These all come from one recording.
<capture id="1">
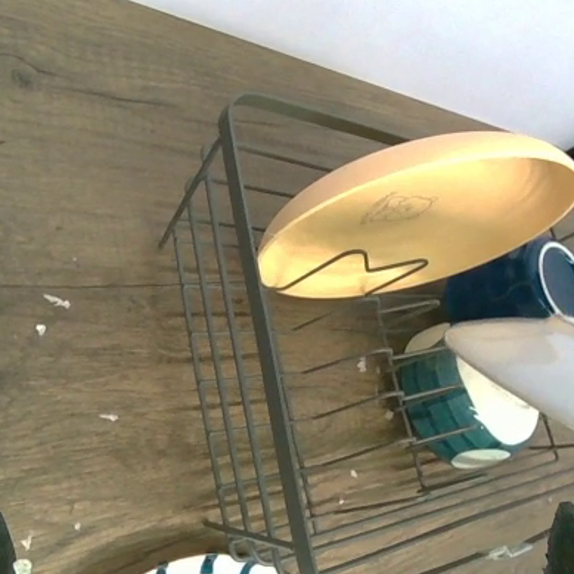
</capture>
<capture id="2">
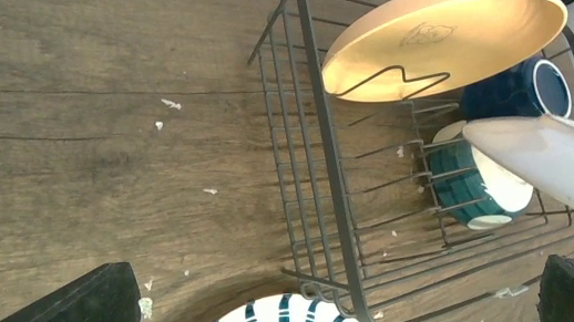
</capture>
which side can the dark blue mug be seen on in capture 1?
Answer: Right
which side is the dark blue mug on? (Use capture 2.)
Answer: Right
